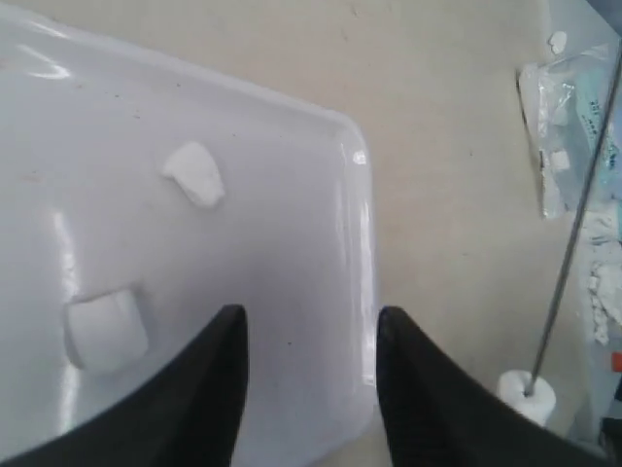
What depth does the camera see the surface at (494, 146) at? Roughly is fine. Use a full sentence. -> The scene depth at the surface at (494, 146) is 53 cm.
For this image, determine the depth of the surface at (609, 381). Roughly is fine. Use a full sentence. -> The range from the camera to the surface at (609, 381) is 85 cm.
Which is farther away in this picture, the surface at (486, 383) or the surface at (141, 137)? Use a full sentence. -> Comparing the surface at (486, 383) with the surface at (141, 137), the object at greater depth is the surface at (486, 383).
